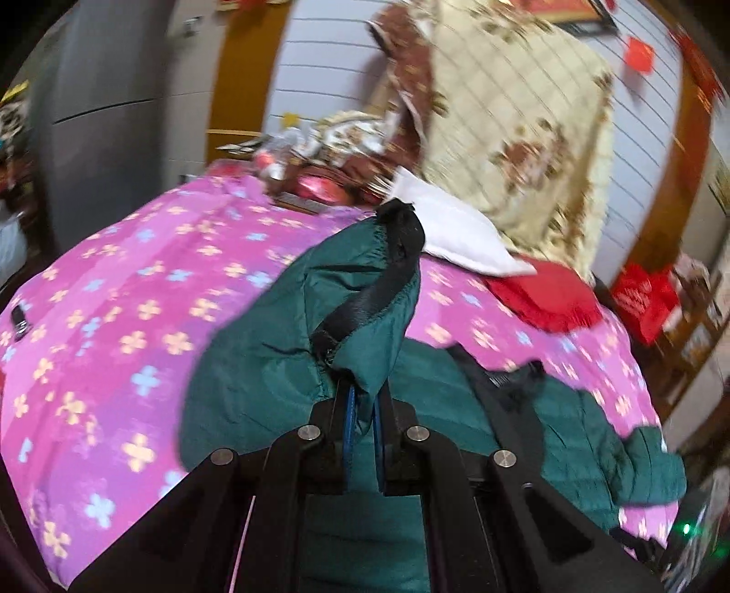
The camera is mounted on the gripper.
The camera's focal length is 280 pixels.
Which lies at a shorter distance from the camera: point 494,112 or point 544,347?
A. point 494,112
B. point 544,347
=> B.
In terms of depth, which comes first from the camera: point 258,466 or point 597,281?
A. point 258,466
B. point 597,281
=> A.
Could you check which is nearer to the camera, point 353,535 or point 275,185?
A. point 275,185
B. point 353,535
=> B.
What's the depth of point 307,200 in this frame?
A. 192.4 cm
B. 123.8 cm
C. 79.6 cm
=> C.
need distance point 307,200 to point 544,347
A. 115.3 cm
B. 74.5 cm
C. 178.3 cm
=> B.
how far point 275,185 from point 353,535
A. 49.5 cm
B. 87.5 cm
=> B.
